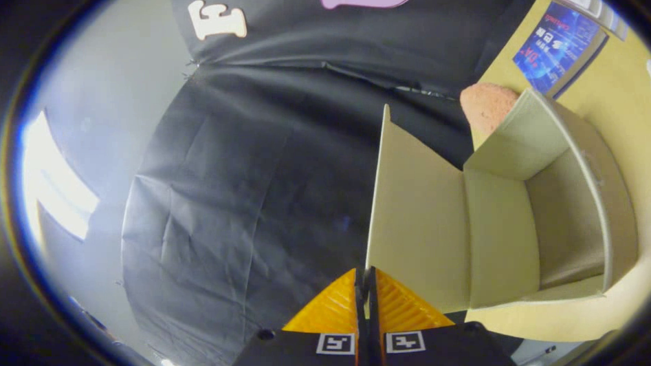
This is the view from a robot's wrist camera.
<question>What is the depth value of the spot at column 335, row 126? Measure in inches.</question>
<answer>28 in</answer>
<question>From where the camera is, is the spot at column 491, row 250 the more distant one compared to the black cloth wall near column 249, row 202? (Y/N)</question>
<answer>N</answer>
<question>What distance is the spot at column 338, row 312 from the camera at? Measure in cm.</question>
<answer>9 cm</answer>
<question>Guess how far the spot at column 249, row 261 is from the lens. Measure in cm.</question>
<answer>61 cm</answer>
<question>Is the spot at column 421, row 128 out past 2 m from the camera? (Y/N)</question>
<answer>N</answer>
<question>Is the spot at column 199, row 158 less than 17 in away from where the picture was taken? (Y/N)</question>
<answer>N</answer>
